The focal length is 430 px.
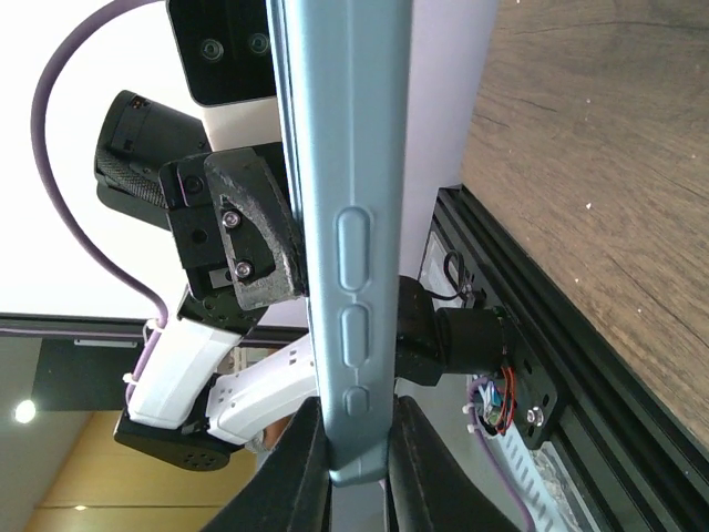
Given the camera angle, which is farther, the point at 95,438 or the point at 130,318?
the point at 95,438

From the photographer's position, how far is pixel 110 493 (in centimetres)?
305.0

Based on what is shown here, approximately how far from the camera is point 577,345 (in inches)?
12.69

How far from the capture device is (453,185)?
66.3cm

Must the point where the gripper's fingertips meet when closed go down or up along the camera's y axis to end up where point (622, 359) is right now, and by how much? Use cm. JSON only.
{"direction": "down", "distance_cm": 2.6}

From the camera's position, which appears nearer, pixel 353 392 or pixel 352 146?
pixel 352 146

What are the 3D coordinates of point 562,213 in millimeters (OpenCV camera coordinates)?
(168, -42, 344)

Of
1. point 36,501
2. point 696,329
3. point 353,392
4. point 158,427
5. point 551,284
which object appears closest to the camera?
point 353,392

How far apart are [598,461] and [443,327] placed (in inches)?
6.10

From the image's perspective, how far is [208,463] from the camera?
18.03 inches

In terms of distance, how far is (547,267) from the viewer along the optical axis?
36.0 cm

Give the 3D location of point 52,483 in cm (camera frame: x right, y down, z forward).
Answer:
(-214.6, 155.9, 306.3)

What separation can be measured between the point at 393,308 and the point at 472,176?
0.505 meters

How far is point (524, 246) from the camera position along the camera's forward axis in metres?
0.400

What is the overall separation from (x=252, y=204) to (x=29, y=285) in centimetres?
75.3

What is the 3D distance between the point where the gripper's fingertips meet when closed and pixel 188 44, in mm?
146

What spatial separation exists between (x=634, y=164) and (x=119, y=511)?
147.15 inches

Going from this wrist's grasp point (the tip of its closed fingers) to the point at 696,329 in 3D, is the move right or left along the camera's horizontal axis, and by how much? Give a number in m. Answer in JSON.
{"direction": "right", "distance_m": 0.178}

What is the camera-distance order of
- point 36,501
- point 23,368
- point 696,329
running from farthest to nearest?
point 36,501, point 23,368, point 696,329

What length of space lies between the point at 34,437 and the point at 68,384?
280.6cm

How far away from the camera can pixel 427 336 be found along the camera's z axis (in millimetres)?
373

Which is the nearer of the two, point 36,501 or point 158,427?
point 158,427

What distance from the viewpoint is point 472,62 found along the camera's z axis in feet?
1.883

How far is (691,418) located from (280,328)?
2.014 ft

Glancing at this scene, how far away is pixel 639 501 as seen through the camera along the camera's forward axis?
9.82 inches

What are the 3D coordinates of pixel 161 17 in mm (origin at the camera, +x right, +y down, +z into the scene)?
(-225, -292, 503)

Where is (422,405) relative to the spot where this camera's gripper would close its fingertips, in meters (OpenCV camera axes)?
(0.109, 0.184, 0.582)
